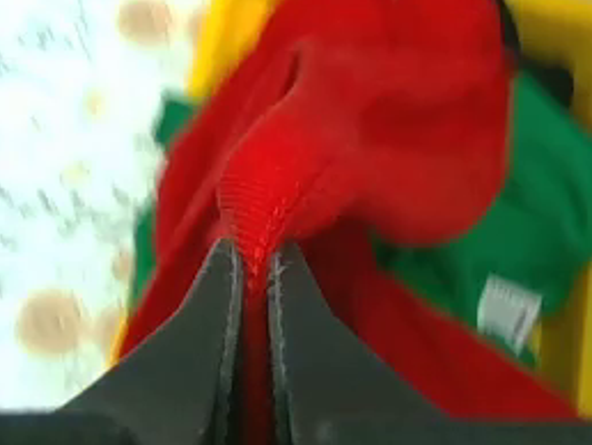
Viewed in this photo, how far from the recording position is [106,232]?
0.531 meters

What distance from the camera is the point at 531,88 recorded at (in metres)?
0.491

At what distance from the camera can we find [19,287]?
51.6cm

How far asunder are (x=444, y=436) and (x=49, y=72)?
0.556 metres

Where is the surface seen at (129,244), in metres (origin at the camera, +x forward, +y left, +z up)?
(0.530, 0.098, -0.012)

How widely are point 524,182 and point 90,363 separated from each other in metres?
0.257

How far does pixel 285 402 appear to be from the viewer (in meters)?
0.084

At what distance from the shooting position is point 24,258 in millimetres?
521

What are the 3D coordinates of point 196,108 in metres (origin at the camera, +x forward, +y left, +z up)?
(0.460, 0.051, 0.059)

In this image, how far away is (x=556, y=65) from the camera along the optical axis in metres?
0.526

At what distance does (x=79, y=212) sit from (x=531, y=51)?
0.931 feet

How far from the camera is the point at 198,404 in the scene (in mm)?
83

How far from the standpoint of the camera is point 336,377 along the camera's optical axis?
3.56 inches

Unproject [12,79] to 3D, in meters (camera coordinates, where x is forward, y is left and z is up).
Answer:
(0.553, 0.177, 0.090)

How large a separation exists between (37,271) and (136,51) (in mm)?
153

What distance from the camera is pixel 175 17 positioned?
0.577m
